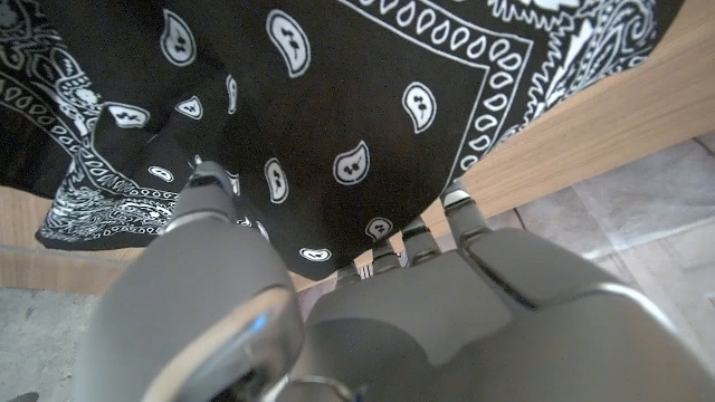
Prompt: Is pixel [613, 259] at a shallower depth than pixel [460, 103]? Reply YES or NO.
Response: NO.

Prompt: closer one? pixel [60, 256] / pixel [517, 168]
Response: Pixel [517, 168].

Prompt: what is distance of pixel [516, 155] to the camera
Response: 0.275 m.

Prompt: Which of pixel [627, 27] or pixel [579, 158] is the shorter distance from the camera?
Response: Pixel [627, 27].

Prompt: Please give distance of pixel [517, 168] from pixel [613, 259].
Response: 0.158 m.

